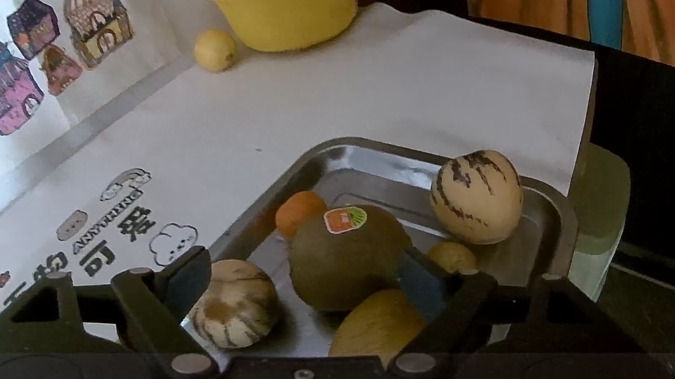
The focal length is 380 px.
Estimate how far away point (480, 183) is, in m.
0.185
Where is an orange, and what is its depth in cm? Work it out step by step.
Location: (304, 204)
Opposite edges: (277, 229), (318, 195)
Size in pixels = sqrt((318 - 277)^2 + (229 - 195)^2) = 53 px
Real size: about 3.3 cm
Distance from the camera = focal length * real size / size in pixels = 380 * 3.3 / 53 = 23.7 cm
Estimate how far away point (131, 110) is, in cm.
46.8
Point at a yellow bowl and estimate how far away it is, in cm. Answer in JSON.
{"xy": [284, 17], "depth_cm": 41.5}
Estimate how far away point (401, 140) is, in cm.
30.5
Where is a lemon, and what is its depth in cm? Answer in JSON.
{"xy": [216, 49], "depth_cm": 46.2}
